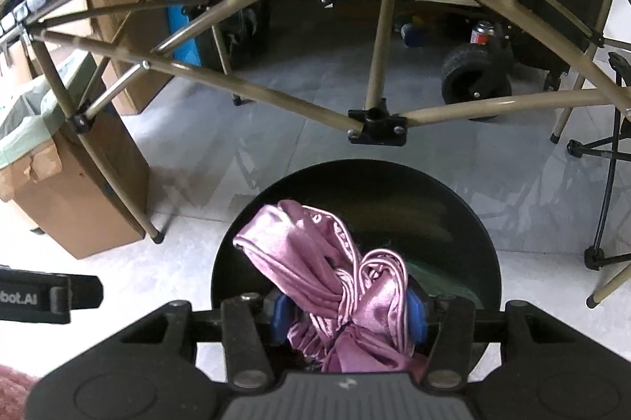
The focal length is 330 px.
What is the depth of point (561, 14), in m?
0.581
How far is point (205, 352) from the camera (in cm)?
44.2
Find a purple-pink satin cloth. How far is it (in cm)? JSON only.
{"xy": [351, 325], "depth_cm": 10.9}
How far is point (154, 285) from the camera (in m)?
0.510
